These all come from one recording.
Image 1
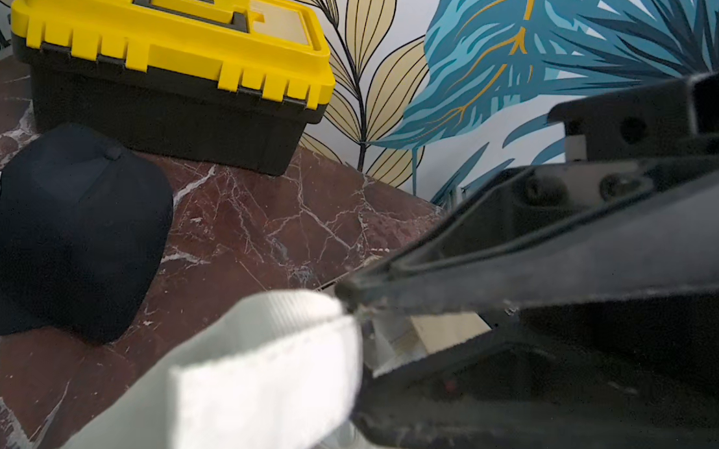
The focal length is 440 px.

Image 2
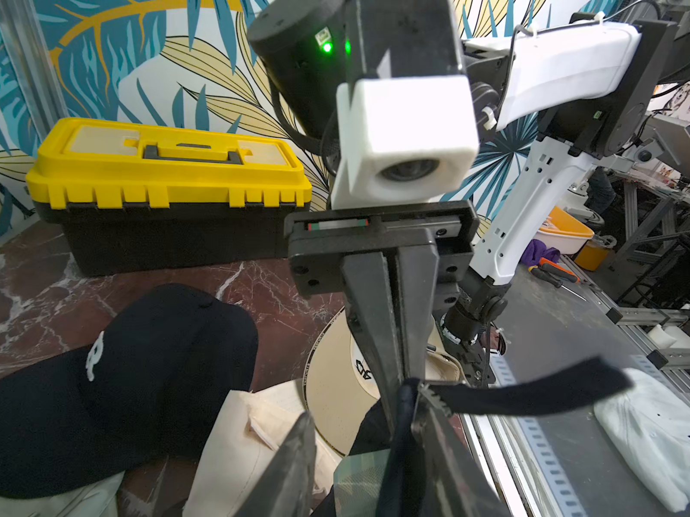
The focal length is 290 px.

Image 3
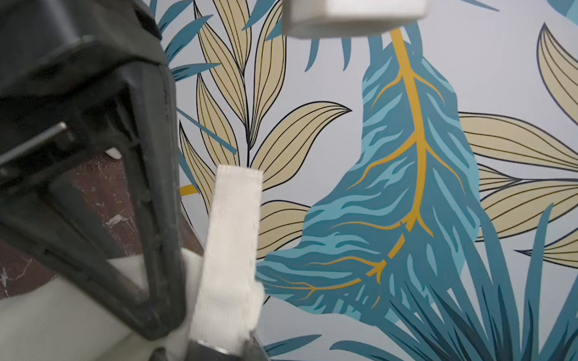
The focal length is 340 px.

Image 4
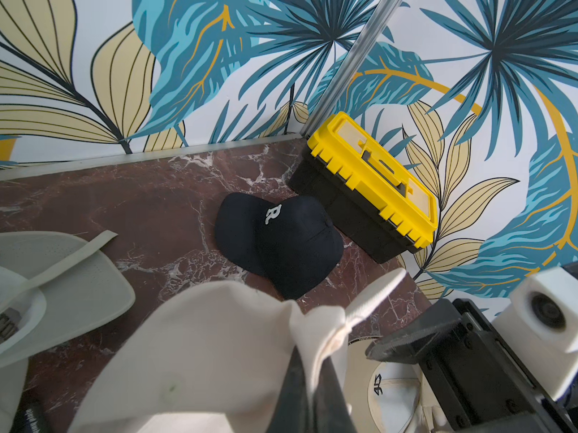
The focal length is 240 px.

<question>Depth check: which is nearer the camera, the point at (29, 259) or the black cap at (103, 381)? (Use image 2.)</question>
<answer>the black cap at (103, 381)</answer>
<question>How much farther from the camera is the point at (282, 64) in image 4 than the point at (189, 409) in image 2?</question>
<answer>24.5cm</answer>
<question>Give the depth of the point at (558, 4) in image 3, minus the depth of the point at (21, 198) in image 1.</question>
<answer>20.5cm</answer>
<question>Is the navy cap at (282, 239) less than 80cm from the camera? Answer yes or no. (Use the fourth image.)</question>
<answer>yes</answer>
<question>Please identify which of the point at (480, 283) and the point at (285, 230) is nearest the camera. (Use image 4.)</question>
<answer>the point at (285, 230)</answer>
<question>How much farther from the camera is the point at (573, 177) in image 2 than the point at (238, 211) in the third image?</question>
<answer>23.9cm</answer>
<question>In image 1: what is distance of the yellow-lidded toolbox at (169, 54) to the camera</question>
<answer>42.1cm</answer>
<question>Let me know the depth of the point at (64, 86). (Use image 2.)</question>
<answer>57.3cm</answer>
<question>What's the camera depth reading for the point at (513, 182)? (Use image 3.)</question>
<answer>54.9cm</answer>
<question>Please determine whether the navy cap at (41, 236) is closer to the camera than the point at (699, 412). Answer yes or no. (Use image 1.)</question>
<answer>no</answer>
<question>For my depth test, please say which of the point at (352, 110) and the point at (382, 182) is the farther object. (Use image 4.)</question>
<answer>the point at (352, 110)</answer>
